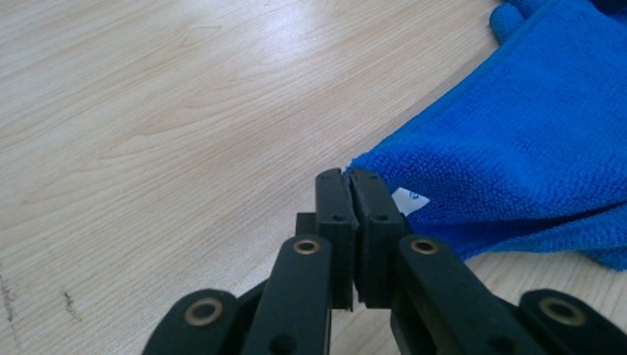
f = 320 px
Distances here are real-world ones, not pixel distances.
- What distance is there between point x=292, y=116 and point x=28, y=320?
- 0.151m.
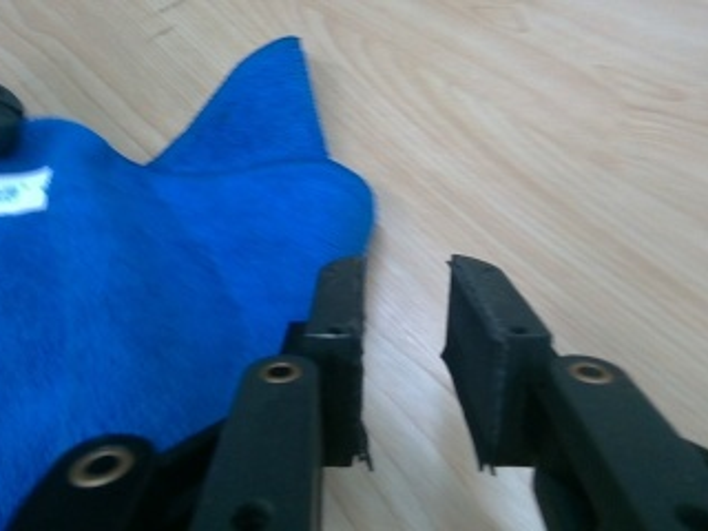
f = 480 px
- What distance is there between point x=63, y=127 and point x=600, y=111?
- 0.213m.
